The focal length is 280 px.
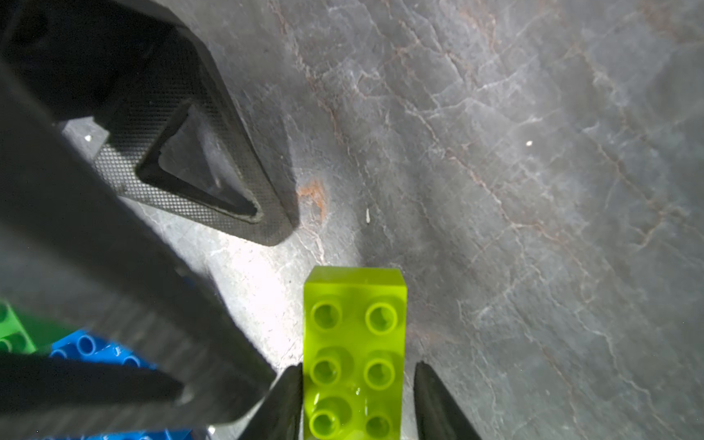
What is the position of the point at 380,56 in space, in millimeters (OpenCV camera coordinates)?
(12, -65, 117)

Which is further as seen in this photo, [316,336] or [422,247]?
[422,247]

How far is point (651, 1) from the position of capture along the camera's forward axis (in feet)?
0.331

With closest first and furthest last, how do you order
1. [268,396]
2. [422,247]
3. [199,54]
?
1. [268,396]
2. [199,54]
3. [422,247]

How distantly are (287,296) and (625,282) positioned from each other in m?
0.145

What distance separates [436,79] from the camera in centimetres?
11.5

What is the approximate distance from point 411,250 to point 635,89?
0.105 metres

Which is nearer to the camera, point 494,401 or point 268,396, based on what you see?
point 268,396

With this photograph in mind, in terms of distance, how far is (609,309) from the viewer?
11.1cm

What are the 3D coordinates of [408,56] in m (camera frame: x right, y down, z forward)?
(0.024, -0.064, 0.116)

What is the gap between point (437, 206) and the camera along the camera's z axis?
118 millimetres

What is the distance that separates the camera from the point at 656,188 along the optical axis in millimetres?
105

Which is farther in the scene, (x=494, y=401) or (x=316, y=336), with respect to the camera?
(x=494, y=401)

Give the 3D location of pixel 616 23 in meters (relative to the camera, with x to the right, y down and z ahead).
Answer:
(0.102, -0.070, 0.103)

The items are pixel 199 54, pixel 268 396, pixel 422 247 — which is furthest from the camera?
pixel 422 247

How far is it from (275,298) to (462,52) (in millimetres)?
130

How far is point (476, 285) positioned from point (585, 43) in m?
0.099

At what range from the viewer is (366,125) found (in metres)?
0.120

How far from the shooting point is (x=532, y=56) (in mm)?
108

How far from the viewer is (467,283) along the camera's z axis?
11.9 centimetres

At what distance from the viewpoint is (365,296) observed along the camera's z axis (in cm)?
8.3

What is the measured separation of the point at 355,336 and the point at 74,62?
0.102 m

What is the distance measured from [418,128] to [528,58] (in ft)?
0.162
